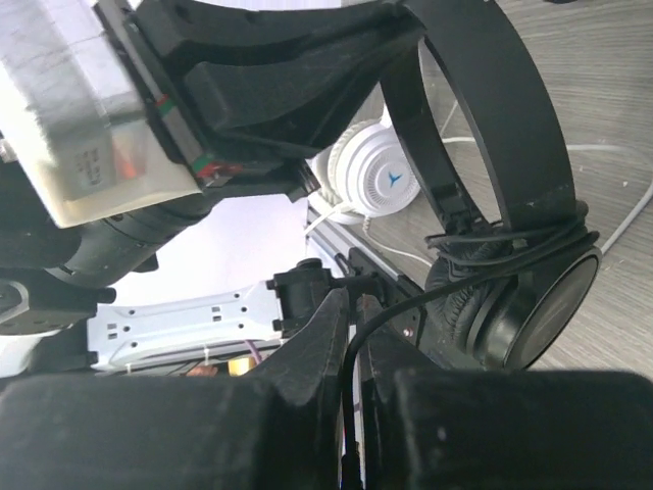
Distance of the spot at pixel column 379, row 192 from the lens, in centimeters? It's 44.5 centimeters away.
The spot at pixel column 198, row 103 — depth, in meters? The depth is 0.150 meters.
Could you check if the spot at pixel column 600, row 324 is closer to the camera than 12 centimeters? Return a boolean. false
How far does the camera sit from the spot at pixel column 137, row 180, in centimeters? I'd estimate 14.3 centimeters.
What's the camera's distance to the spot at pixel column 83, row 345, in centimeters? Somewhere near 45.5 centimeters.
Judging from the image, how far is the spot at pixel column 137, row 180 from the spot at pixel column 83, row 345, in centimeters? About 38.0 centimeters, straight-line.
